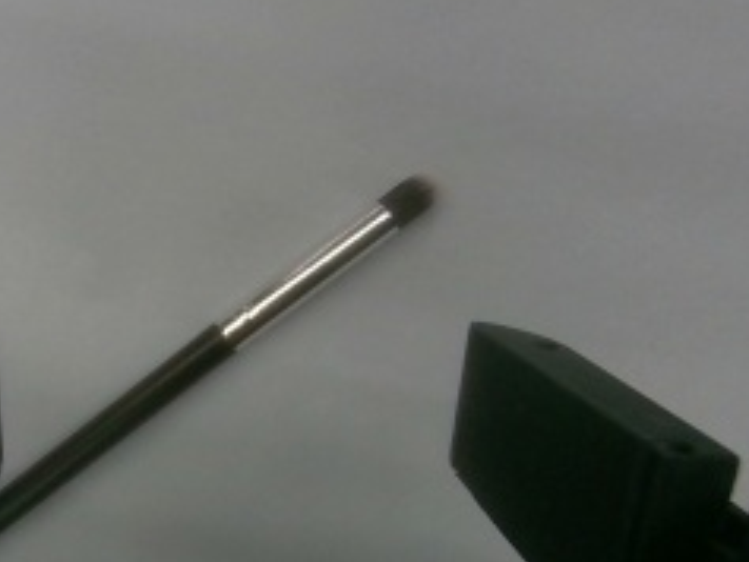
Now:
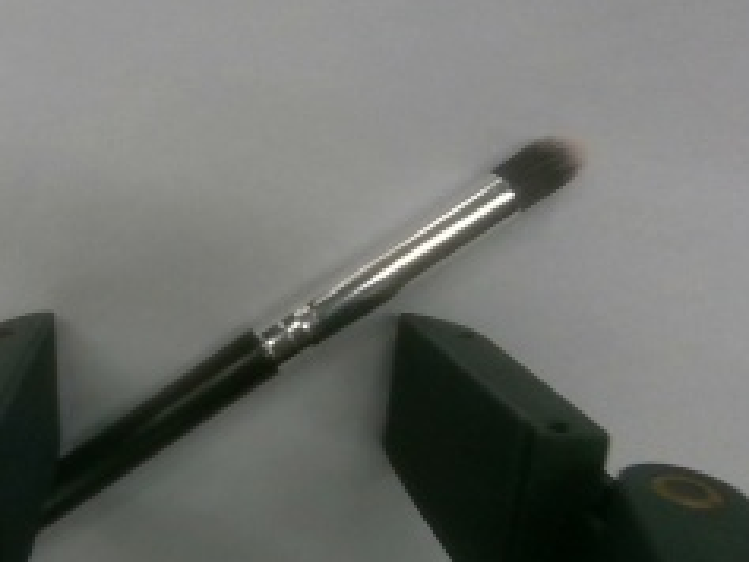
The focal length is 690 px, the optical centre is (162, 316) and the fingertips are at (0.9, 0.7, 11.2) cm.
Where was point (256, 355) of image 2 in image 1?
[216, 342]
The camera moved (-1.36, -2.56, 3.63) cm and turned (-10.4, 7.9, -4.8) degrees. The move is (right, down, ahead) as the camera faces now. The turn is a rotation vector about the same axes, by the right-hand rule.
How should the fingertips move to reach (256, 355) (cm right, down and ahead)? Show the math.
Same point in image 1: (216, 342)
Lens distortion: small
With the camera's turn undone = (216, 342) rotated by (10.4, -7.9, 4.8) degrees = (124, 217)
Disparity in y = 217 − 355 = -138 px
Pixels from centre = 217 − 316 = -99 px
Depth = (focal length × move down − pixels from centre × move ahead) / disparity = (690 × (-2.56) − (-99) × 3.63) / (-138) = (-1766.4 − (-359.37)) / (-138) = -1407.03 / (-138) = 10.2 cm
Right of the camera = (x − centre x) × depth / focal length = (256 − 162) × 10.2 / 690 = 1.4 cm
Down from the camera = (y − centre y) × depth / focal length = (355 − 316) × 10.2 / 690 = 0.6 cm
Offset = (right, down, depth) − fingertips = (1.4, 0.6, 10.2) − (0.9, 0.7, 11.2) = (0.5, -0.1, -1.0) cm
Between the fingers? yes
